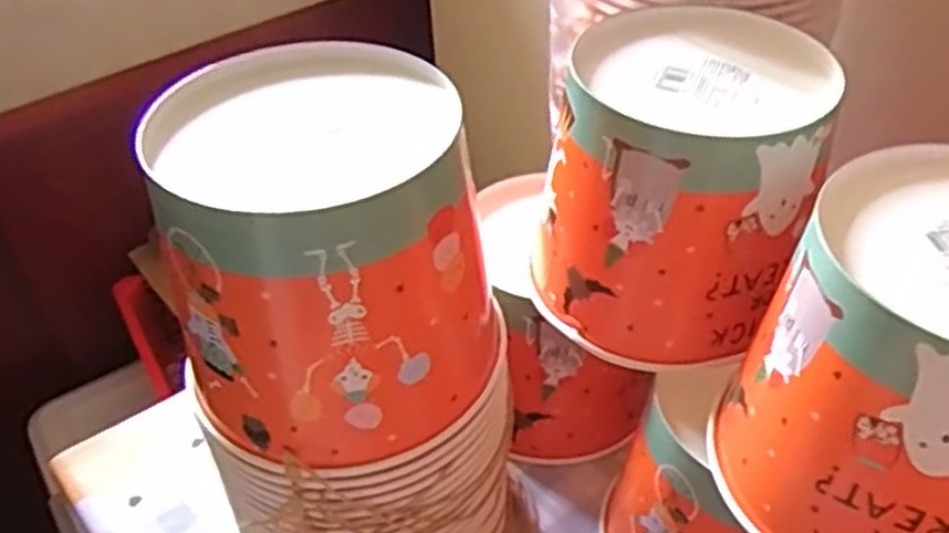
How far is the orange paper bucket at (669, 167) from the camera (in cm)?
45.3
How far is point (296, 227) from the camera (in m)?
0.322
